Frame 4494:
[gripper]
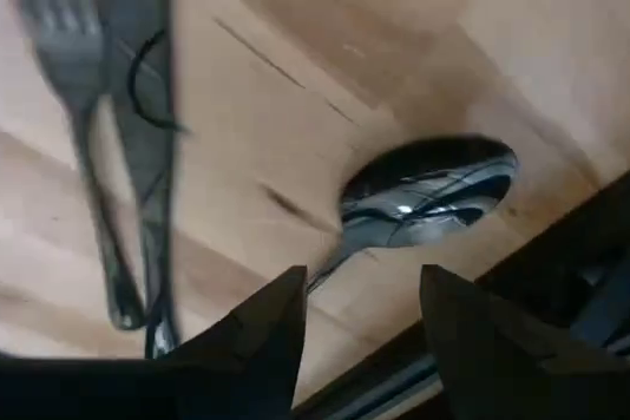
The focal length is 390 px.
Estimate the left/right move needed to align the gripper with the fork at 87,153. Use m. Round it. left: 0.10
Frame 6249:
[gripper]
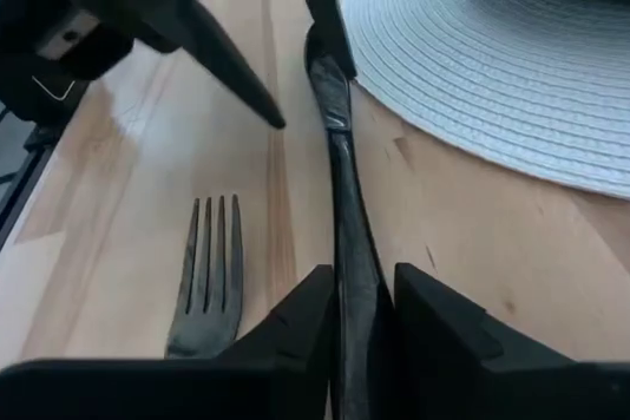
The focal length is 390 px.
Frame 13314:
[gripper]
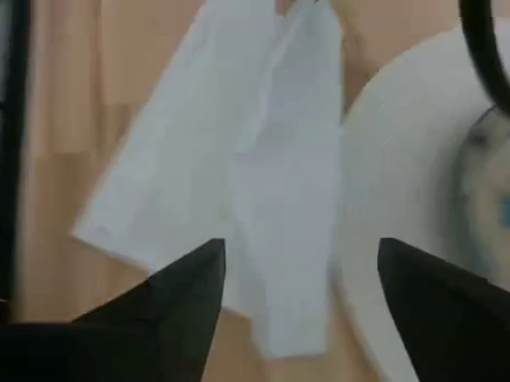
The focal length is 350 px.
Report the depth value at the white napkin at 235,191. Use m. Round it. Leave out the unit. 0.24
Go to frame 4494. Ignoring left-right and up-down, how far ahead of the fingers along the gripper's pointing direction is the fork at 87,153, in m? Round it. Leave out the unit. 0.05
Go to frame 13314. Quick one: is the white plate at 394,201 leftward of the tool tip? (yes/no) No
